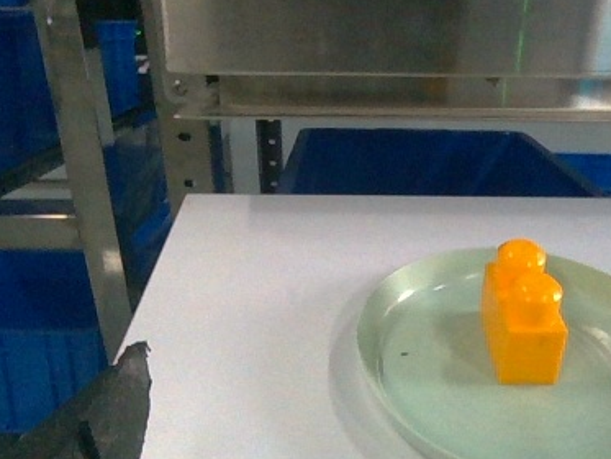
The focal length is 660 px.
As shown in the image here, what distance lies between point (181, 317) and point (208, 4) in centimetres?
20.1

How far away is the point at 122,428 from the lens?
9.0cm

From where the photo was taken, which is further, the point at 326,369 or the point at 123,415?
the point at 326,369

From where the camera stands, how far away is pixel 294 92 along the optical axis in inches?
18.69

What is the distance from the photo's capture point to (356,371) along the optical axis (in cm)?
35.0

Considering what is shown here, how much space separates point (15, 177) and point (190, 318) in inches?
18.87

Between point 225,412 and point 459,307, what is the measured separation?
5.88 inches

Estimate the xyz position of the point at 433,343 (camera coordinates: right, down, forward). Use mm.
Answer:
(70, 63, 361)

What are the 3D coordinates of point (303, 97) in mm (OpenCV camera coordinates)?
(-1, -94, 477)

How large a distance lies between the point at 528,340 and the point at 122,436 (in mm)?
267

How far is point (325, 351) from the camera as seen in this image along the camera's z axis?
14.37 inches

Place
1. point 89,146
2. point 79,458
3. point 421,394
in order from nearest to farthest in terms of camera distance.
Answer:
point 79,458 < point 421,394 < point 89,146

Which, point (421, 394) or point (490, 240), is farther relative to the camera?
point (490, 240)

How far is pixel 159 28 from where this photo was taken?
1.494 ft

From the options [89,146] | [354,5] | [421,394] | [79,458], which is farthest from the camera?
[89,146]

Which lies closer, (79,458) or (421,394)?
(79,458)

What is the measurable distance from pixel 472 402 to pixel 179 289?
196 millimetres

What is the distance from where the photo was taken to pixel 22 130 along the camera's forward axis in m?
0.830

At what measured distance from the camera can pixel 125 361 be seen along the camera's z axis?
97mm

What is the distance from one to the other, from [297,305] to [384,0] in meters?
0.203

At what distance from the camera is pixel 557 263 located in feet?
1.328

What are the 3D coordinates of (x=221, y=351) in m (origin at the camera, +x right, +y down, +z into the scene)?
(-0.046, 0.067, 0.370)

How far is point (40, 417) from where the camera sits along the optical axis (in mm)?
930
